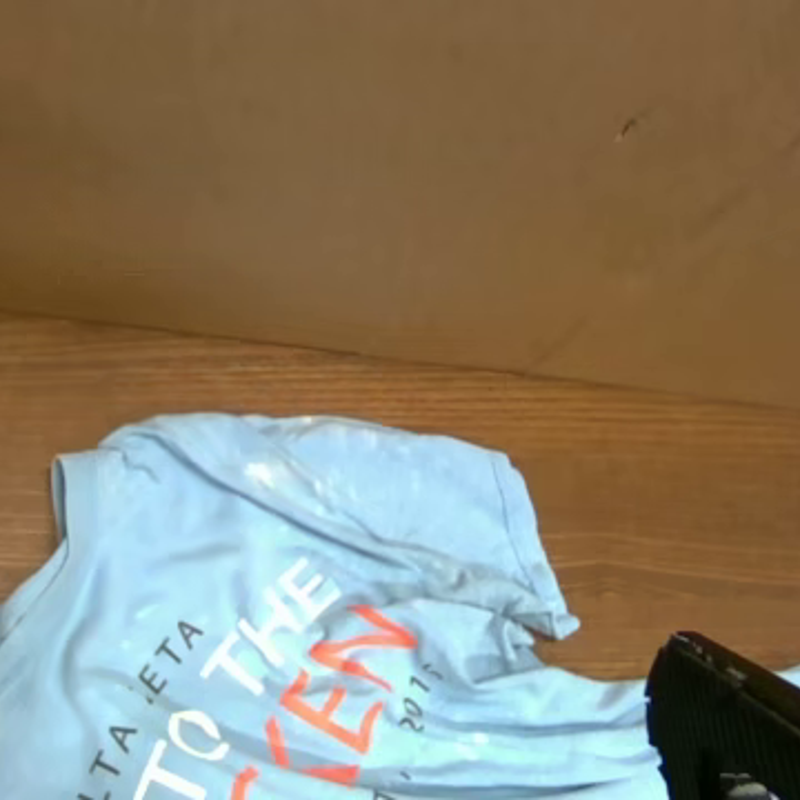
The TCP must translate sideways to align with the T-shirt located at (258, 645), by 3 centimeters to the left.
The T-shirt located at (258, 645) lies ahead of the gripper tips, along the gripper axis, by 23 centimeters.
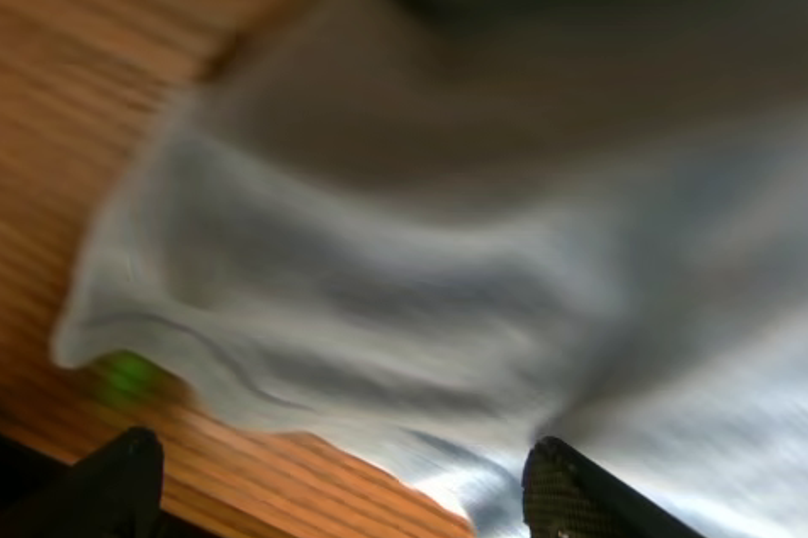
The grey garment located at (498, 229) lies ahead of the gripper tips, along the gripper axis, by 1 centimeter.
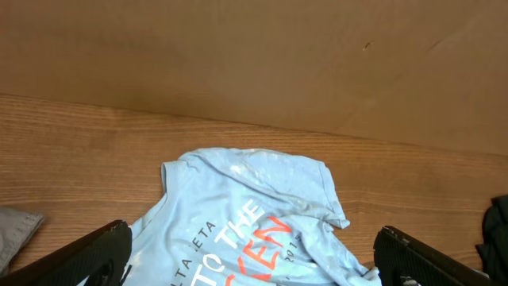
The grey garment located at (20, 222) lies ahead of the gripper tips, along the gripper axis, by 14 centimeters.
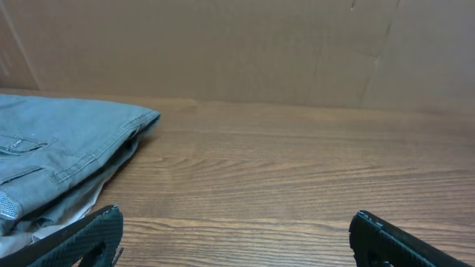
The grey garment located at (70, 138) lies ahead of the gripper tips, along the gripper axis, by 20 centimeters.
